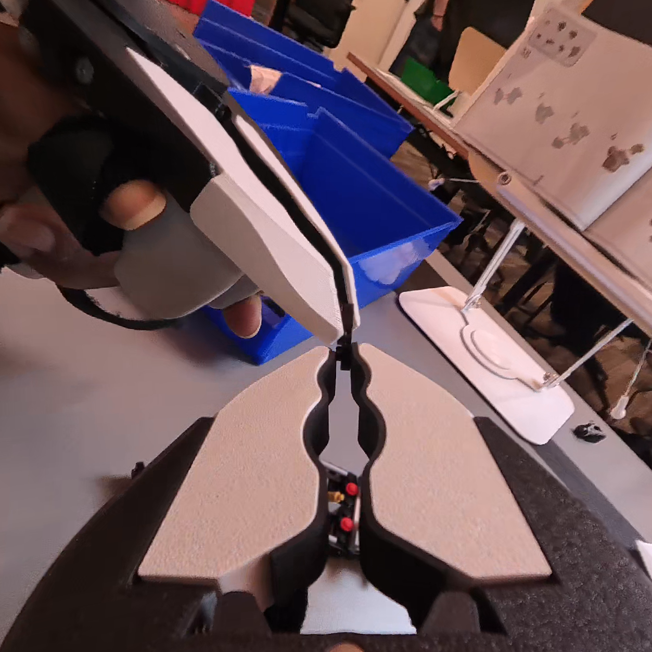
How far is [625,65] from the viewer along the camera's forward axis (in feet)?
1.191

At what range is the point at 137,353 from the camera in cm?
26.8

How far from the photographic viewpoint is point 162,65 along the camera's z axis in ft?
0.460

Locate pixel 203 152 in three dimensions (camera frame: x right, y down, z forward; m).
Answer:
(-0.030, -0.041, 0.113)

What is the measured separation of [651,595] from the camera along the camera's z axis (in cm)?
5.4

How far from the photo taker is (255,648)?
0.047m

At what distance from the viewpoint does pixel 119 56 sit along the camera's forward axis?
0.113m

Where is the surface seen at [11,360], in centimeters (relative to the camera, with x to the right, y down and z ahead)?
(-16.4, 2.2, 22.8)

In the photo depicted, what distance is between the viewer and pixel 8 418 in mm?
205

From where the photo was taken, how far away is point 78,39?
0.107 metres

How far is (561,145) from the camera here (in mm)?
384

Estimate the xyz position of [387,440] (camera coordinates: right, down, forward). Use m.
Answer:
(0.014, 0.025, 0.086)
